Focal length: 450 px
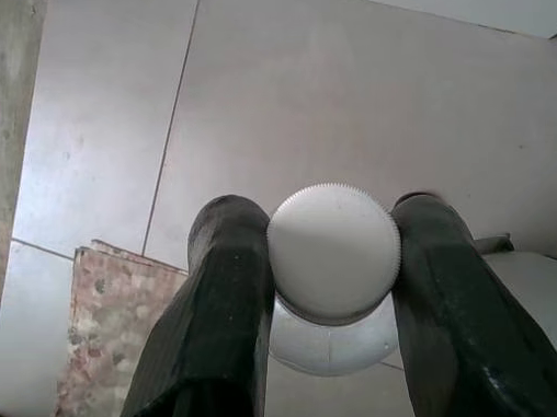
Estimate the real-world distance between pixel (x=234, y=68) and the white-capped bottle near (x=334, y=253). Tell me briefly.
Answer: 62.4 cm
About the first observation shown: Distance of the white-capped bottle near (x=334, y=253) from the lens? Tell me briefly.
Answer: 8.2 cm.
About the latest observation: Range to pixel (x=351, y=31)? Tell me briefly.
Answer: 61.8 cm, roughly.
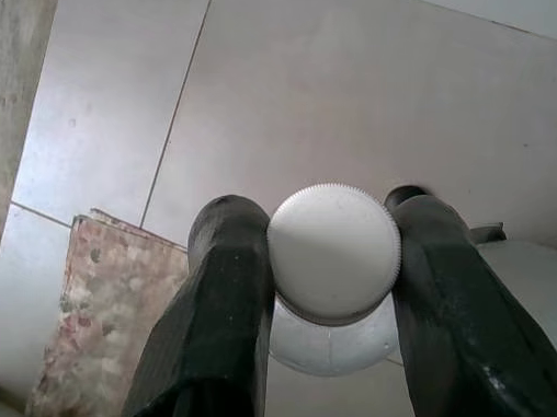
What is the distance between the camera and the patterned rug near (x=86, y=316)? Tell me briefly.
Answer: Approximately 77.3 cm.
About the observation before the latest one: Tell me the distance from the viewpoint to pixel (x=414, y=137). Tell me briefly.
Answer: Close to 62.6 cm.
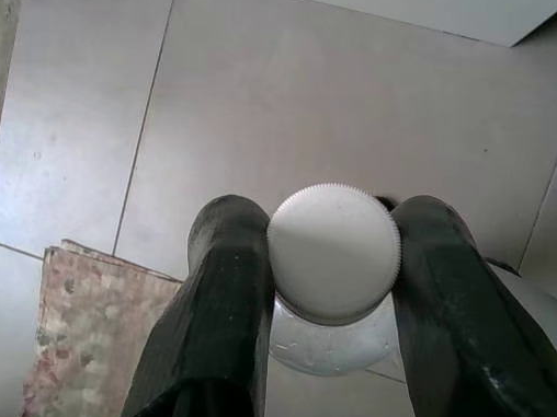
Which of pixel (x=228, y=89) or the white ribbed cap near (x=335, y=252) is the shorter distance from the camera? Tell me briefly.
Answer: The white ribbed cap near (x=335, y=252) is nearer the lens.
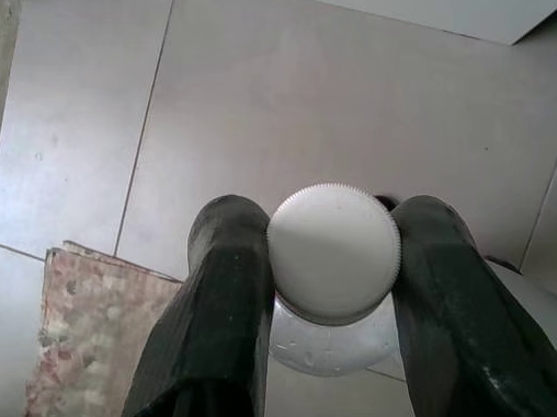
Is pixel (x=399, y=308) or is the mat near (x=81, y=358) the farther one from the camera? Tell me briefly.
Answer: The mat near (x=81, y=358) sits farther back.
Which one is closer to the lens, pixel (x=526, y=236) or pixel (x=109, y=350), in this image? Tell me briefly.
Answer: It looks like pixel (x=526, y=236) is nearer.
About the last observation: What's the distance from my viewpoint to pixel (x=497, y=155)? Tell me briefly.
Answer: Approximately 61.0 cm.
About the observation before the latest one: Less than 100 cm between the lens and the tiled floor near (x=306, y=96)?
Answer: Yes
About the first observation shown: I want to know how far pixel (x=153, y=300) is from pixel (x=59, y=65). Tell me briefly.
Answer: That's roughly 40.7 cm.
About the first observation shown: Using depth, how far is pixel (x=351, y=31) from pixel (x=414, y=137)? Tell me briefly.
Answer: I'd say 17.5 cm.
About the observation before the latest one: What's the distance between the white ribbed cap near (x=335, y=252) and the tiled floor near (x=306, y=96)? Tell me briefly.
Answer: About 59.5 cm, straight-line.
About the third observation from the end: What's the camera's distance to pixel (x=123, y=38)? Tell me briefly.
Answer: It's about 70.1 cm away.
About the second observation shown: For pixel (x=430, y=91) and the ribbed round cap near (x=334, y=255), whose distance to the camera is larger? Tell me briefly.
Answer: pixel (x=430, y=91)
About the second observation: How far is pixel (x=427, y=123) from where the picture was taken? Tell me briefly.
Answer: About 62.1 cm from the camera.
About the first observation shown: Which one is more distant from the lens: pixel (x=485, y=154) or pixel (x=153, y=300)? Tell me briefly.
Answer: The farther one is pixel (x=153, y=300).
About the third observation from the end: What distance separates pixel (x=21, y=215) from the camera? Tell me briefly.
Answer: Somewhere near 78.3 cm.
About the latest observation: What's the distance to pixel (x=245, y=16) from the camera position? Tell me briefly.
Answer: About 65.3 cm.
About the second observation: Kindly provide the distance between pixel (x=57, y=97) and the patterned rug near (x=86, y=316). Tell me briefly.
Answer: That's roughly 36.9 cm.
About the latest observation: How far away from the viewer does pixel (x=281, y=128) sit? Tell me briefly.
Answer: About 66.3 cm.
